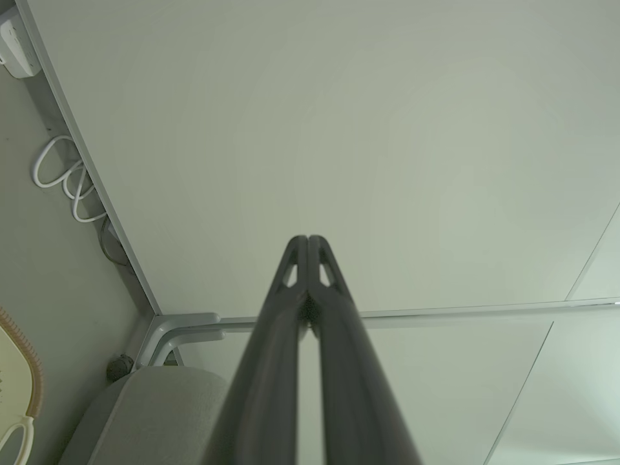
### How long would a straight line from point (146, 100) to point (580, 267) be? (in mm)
approx 1092 mm

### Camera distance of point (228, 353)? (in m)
1.024 m or so.

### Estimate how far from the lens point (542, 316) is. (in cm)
Close to 88.7 cm.

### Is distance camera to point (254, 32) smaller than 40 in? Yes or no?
Yes

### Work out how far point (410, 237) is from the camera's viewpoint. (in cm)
About 75.5 cm from the camera.

